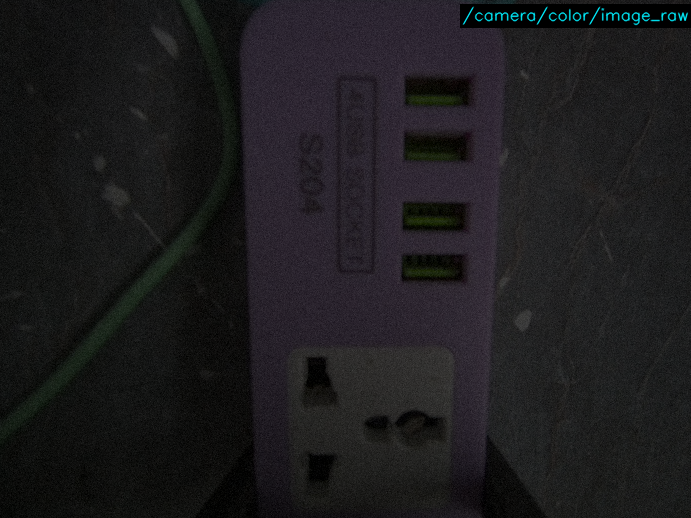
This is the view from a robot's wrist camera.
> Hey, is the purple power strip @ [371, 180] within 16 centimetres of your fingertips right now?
Yep.
